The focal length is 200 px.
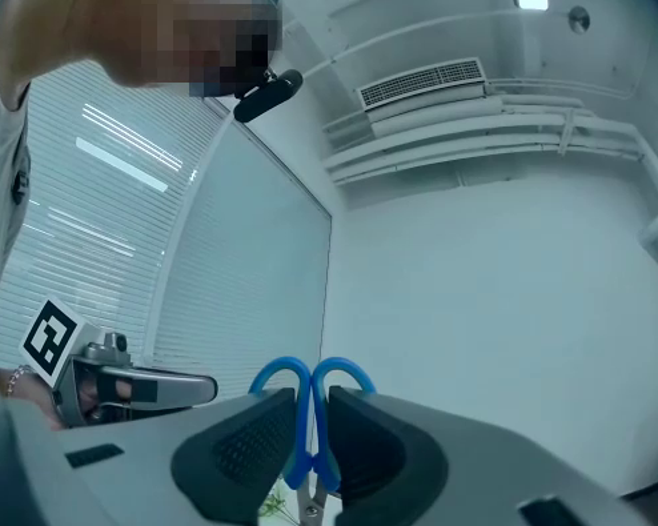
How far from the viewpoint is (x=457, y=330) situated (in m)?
1.163

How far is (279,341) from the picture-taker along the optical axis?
0.998 m

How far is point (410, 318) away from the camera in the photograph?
1.337 meters

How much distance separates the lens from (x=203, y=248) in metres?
0.703

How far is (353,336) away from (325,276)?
0.505 m

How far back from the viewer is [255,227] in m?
0.957

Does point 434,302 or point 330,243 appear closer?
point 434,302

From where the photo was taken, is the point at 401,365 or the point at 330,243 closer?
the point at 401,365

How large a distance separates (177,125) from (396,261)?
1571mm

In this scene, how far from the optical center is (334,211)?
1.741m

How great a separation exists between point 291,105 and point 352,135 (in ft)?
2.060

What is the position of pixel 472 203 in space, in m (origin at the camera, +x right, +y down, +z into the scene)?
(1.122, -0.493, 1.429)

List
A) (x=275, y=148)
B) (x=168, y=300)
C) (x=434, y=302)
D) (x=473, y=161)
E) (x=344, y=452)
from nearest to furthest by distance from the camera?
1. (x=344, y=452)
2. (x=168, y=300)
3. (x=275, y=148)
4. (x=434, y=302)
5. (x=473, y=161)

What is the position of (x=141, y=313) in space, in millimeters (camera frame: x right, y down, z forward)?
(-601, 146, 478)

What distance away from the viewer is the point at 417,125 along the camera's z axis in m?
1.285

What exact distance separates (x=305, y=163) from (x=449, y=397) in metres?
1.869

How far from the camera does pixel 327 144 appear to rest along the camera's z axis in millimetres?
1776
